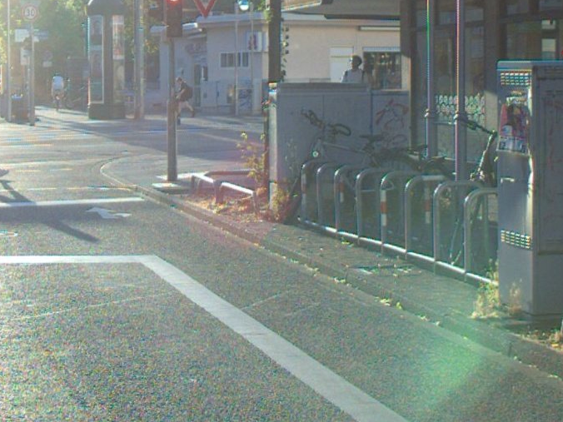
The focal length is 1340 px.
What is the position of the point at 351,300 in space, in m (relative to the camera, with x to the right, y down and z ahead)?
(0.51, 0.63, 10.29)

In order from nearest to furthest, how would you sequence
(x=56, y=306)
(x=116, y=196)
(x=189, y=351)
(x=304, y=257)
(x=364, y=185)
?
(x=189, y=351)
(x=56, y=306)
(x=304, y=257)
(x=364, y=185)
(x=116, y=196)

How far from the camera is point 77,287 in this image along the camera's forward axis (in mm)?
10485

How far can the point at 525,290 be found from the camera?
933 cm

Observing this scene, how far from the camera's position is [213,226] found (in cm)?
1550

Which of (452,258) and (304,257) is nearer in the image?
(452,258)

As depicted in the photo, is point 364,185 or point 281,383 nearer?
point 281,383

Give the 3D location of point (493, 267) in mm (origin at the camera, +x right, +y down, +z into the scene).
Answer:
(1709, 427, 11307)

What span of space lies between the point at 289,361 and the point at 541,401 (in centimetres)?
150

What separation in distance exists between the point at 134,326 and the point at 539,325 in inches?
103

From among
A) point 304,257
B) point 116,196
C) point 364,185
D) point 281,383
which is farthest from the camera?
point 116,196

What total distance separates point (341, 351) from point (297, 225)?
6386 mm

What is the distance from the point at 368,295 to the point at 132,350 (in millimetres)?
2953

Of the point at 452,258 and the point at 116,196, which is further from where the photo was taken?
the point at 116,196

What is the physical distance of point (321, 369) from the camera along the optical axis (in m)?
7.73

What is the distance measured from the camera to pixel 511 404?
7.04 metres

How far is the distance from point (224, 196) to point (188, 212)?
741 millimetres

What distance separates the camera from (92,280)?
35.4 ft

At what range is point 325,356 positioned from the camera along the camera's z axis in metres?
8.05

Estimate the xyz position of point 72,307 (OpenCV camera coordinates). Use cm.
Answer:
(-149, 66, 955)

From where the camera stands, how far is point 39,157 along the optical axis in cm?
2881

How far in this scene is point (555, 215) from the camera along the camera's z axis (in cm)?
914

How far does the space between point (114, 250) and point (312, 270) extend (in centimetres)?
219
